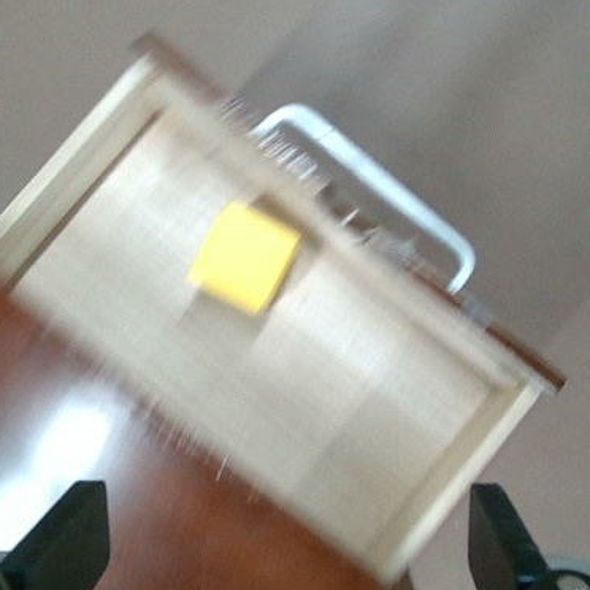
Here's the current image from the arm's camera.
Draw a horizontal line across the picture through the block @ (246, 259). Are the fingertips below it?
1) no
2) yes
2)

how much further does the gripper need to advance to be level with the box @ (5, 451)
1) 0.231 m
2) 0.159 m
2)

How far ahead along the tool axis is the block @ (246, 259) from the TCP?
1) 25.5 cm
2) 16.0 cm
1)

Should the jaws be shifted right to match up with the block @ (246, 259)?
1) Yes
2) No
2)

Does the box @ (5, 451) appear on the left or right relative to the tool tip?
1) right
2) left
2)

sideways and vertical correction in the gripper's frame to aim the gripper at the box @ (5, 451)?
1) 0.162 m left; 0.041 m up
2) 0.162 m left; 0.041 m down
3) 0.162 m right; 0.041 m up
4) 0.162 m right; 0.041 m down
2)

